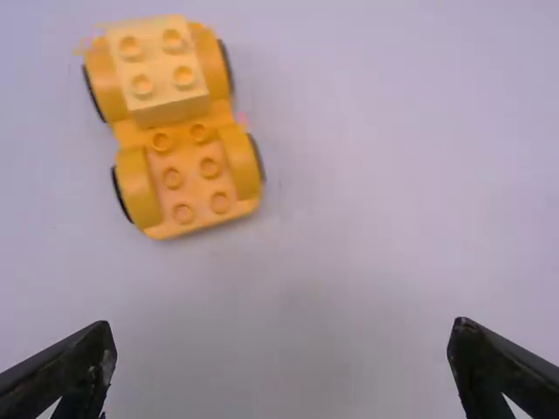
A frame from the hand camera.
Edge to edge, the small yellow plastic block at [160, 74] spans 1.2 in.
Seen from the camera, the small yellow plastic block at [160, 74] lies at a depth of 5.2 in.
